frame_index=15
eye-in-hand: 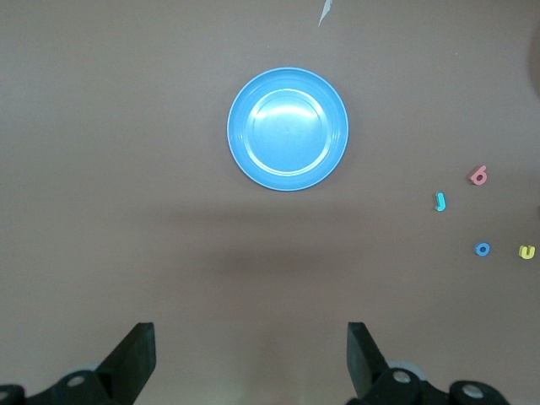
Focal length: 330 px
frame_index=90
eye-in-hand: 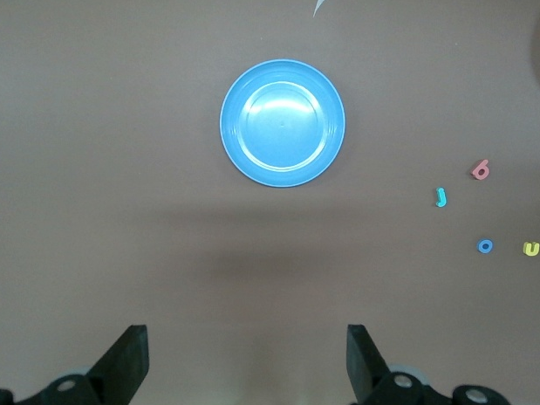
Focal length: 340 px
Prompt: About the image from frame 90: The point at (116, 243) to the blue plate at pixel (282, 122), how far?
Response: 0.356 m.

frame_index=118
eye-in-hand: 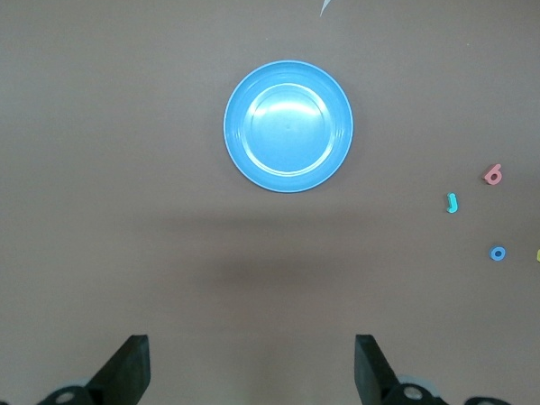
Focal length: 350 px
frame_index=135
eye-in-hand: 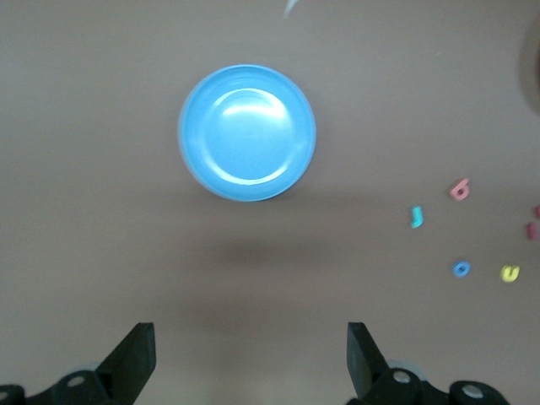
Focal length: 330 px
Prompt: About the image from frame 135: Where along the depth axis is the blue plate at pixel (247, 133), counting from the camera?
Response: 0.498 m.

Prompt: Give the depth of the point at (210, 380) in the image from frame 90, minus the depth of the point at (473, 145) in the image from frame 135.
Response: 0.138 m.

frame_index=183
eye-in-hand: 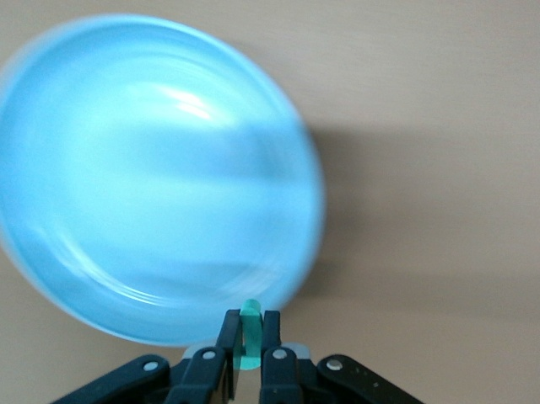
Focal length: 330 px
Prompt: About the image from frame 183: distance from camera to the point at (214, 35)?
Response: 0.183 m.

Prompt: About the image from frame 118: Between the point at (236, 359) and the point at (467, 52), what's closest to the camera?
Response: The point at (467, 52).

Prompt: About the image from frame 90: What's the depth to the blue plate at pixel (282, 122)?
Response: 0.551 m.

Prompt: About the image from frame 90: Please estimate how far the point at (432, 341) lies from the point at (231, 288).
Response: 0.393 m.

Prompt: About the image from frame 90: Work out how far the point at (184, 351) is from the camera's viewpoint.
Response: 0.632 m.

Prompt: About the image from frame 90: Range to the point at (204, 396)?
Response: 0.652 m.

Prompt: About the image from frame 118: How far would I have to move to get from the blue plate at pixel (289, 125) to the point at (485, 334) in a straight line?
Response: 0.514 m.

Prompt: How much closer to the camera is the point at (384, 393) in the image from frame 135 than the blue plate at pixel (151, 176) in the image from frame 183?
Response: 0.107 m.

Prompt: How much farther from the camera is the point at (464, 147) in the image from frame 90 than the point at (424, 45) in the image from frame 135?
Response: 0.093 m.

